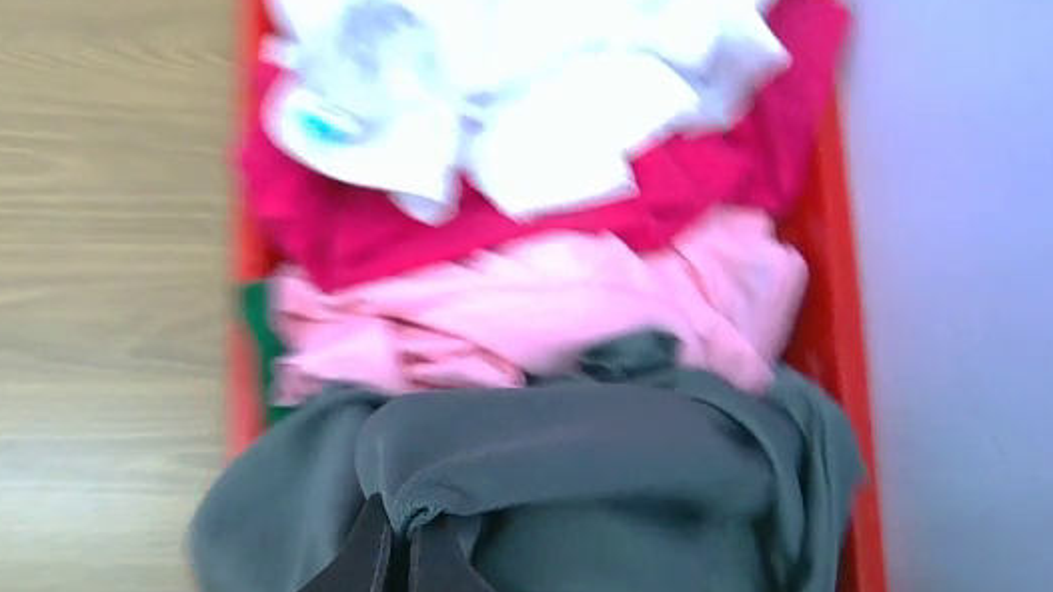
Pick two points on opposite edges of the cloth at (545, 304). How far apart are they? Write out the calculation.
Physical span: about 24.6 cm
Edges: (275, 312), (799, 298)
Span in the image = sqrt((799 - 275)^2 + (312 - 298)^2) = 524 px
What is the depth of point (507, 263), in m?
0.340
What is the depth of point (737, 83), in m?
0.399
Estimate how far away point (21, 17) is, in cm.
45.0
